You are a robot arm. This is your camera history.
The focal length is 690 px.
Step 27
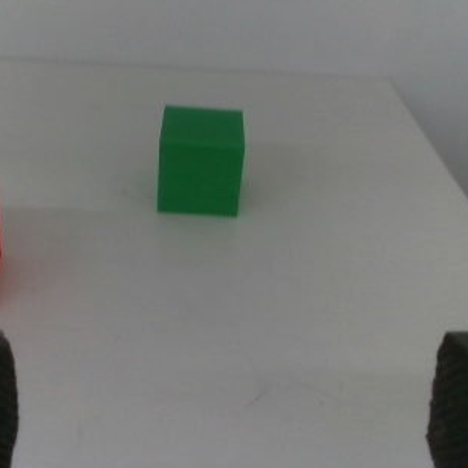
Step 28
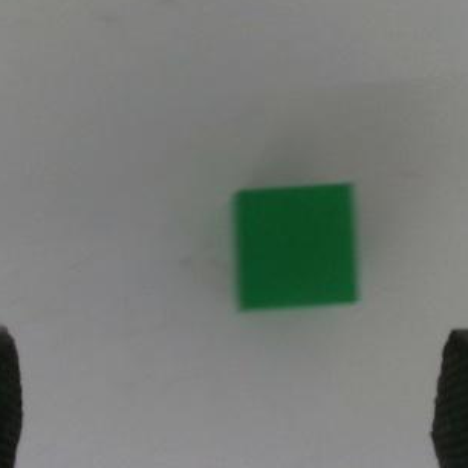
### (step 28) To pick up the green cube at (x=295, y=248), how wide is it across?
5.6 centimeters

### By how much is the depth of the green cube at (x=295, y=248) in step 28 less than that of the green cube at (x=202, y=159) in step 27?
10.0 centimeters

